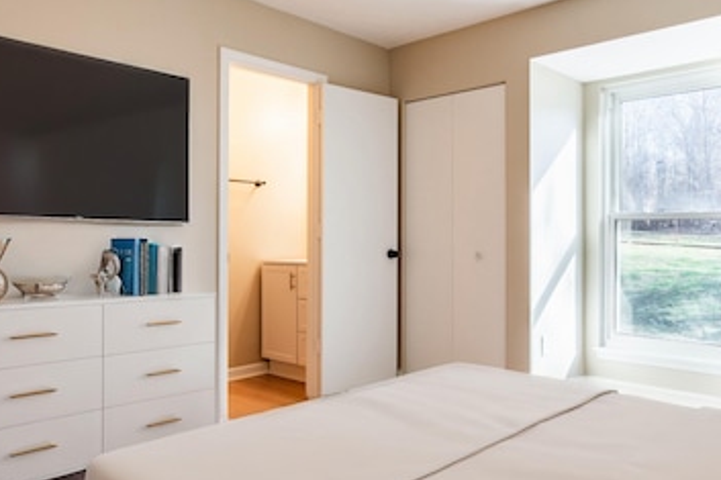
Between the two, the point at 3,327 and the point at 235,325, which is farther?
the point at 235,325

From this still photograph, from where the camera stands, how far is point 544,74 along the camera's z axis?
3.89m

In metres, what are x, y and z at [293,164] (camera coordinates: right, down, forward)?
(-0.54, -0.65, 5.40)

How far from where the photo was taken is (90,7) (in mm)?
3274

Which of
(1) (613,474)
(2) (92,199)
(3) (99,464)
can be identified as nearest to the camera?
(1) (613,474)

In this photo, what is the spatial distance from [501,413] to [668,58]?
2.91m

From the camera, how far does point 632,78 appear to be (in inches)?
159

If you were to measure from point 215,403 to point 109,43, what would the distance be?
1.96 meters

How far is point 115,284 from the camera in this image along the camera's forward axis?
10.5 feet

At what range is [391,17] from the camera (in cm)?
406

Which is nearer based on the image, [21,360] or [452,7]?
[21,360]

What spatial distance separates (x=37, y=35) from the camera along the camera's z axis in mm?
3114

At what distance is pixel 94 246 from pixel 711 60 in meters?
3.76

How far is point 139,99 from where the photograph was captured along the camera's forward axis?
3415 mm

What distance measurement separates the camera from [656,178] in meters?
3.93

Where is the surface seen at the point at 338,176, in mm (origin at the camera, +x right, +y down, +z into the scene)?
(-127, -436, 4244)

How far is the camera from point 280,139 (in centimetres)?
534

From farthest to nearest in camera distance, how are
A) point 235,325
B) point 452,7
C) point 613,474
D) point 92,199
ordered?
point 235,325 > point 452,7 > point 92,199 > point 613,474

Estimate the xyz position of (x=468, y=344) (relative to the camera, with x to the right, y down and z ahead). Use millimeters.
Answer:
(762, 718, 4113)

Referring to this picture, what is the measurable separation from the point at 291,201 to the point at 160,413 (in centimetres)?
261

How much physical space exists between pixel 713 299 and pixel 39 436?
147 inches

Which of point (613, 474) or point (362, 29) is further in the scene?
point (362, 29)

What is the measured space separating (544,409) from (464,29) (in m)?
3.12
